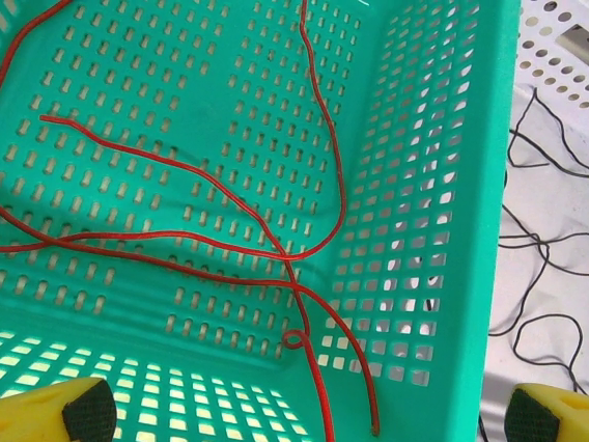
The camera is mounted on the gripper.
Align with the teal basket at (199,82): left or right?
left
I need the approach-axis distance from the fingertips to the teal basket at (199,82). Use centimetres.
19.7
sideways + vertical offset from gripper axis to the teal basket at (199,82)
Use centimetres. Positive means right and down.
-6.7, -5.6
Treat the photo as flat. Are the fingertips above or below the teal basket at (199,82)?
below
